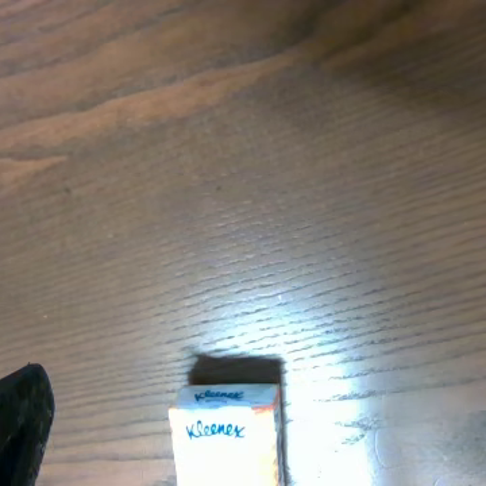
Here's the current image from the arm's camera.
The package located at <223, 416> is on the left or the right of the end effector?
left
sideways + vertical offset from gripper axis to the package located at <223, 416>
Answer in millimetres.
left by 21, then down by 92
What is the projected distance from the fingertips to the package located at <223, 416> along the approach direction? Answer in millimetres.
84
